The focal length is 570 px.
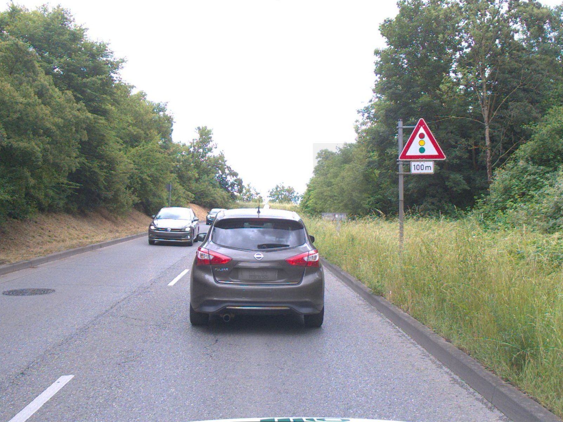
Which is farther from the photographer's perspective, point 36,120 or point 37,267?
point 36,120

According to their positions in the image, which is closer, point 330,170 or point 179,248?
point 179,248

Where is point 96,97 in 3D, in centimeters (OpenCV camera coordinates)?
(-847, -494, 2589)

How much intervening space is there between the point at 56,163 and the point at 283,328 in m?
11.5

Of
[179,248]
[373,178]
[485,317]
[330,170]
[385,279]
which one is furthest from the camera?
[373,178]

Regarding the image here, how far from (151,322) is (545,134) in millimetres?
19015

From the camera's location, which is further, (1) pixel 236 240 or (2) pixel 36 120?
(2) pixel 36 120

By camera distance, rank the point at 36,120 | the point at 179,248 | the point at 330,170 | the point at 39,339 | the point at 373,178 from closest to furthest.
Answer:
1. the point at 39,339
2. the point at 36,120
3. the point at 179,248
4. the point at 330,170
5. the point at 373,178

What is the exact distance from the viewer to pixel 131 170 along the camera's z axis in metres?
30.0

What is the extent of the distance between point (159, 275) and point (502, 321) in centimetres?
921

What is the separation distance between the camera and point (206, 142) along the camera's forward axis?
259 feet

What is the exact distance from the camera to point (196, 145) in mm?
76733

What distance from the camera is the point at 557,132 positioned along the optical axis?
2309 cm

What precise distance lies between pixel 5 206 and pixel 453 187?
23.9 m

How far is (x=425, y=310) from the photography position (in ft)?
24.4

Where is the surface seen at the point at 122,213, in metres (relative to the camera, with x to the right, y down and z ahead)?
(-8.48, 0.13, 30.21)

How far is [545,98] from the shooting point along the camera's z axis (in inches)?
1262

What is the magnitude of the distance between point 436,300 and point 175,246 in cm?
1559

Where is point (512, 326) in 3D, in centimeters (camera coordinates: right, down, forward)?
(205, 97, 506)

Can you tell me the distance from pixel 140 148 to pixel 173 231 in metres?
14.9

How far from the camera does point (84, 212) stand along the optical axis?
27652 mm

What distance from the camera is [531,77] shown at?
3306 centimetres

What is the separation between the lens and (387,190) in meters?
35.9
